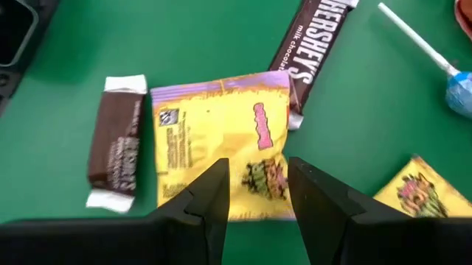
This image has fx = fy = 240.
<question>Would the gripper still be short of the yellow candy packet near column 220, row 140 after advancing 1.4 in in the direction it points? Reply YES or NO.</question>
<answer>NO</answer>
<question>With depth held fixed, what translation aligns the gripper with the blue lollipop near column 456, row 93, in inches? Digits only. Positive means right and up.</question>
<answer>(3.8, 1.3)</answer>
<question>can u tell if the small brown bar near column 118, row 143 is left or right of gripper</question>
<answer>left</answer>
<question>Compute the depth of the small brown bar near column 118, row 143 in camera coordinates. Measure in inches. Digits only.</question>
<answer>5.2</answer>
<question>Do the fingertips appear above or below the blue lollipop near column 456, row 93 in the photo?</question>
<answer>below</answer>
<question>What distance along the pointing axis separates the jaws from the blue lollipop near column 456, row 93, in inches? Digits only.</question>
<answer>0.7</answer>
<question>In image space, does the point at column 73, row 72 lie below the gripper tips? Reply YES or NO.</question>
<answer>NO</answer>
